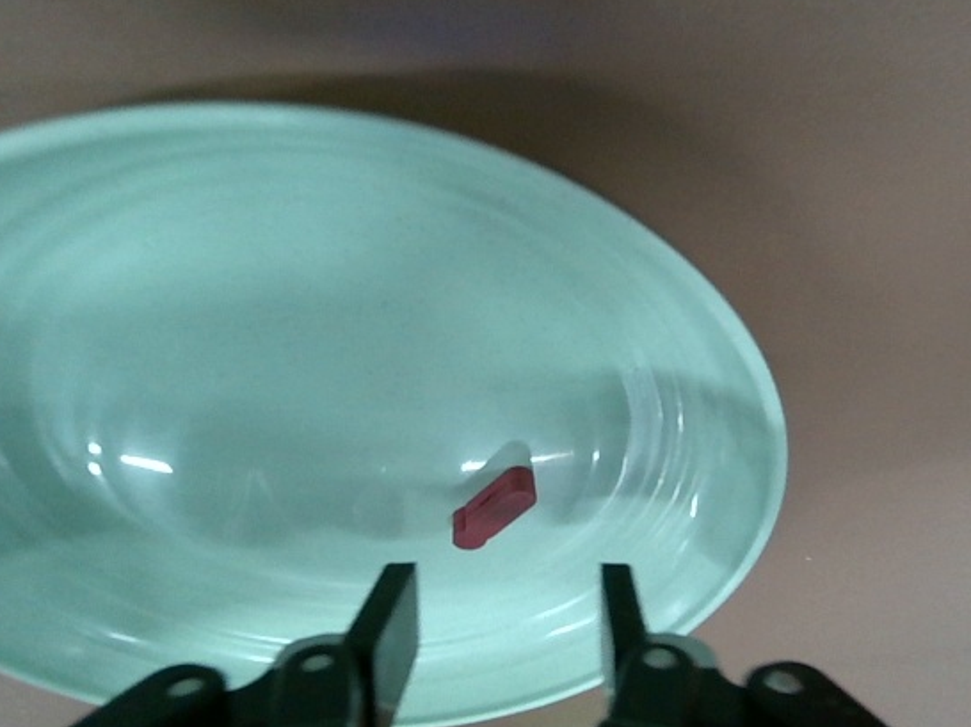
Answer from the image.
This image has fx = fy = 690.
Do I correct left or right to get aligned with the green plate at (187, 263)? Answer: I'm going with left.
